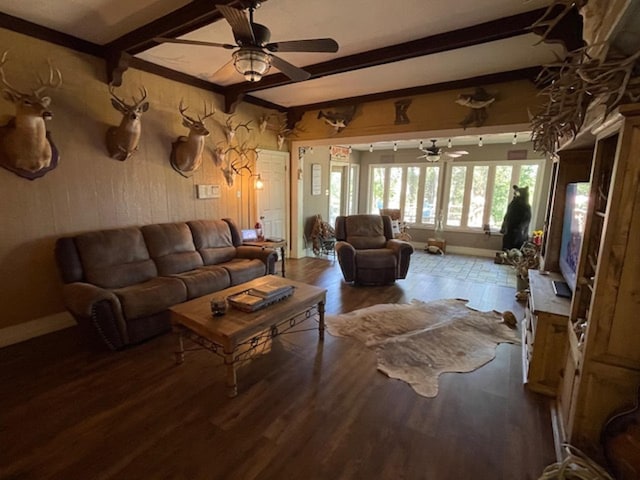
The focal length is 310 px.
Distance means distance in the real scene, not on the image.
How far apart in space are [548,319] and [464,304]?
1810 mm

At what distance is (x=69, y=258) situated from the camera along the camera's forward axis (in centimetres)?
287

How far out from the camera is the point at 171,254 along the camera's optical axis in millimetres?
3656

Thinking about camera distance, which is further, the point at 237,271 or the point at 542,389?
the point at 237,271

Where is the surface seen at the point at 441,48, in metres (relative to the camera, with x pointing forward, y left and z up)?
(2.87, -1.13, 1.79)

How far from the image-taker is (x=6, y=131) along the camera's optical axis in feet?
8.71

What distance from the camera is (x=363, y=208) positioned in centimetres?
880

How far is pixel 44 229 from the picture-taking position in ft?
9.75

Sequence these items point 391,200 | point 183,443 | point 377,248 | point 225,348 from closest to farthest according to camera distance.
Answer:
point 183,443 → point 225,348 → point 377,248 → point 391,200

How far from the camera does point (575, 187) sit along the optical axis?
8.63 ft

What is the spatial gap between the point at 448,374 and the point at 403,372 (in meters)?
0.36

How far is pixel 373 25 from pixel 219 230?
3.04 meters

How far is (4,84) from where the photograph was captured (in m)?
2.50

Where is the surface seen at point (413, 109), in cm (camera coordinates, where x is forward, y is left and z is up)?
(446, -136, 190)

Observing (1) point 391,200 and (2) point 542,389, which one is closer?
(2) point 542,389

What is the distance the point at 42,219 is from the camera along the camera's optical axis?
295 cm

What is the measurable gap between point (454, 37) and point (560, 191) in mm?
1753

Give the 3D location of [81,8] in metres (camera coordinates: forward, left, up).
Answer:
(2.49, 1.94, 1.88)

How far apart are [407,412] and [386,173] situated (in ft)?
23.1

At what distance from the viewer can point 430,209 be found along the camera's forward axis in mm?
7754

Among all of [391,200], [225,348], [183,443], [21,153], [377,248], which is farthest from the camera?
[391,200]

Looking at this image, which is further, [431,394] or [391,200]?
[391,200]

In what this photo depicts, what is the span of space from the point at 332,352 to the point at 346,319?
2.27 ft
